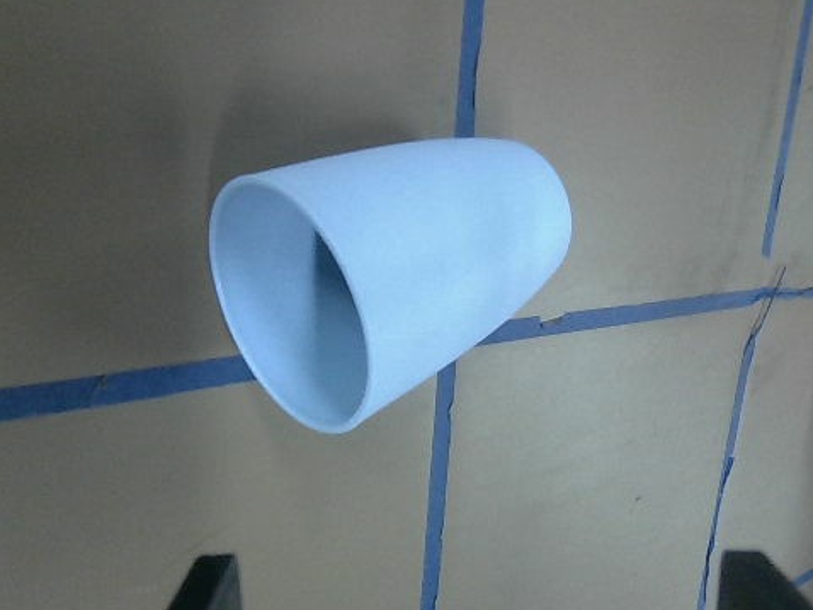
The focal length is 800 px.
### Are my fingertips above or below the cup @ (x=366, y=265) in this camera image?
below

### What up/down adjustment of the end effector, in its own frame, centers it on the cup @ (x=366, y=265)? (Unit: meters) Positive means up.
0.055

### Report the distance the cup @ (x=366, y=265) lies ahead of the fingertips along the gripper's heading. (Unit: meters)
0.057

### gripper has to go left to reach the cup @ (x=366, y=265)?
yes

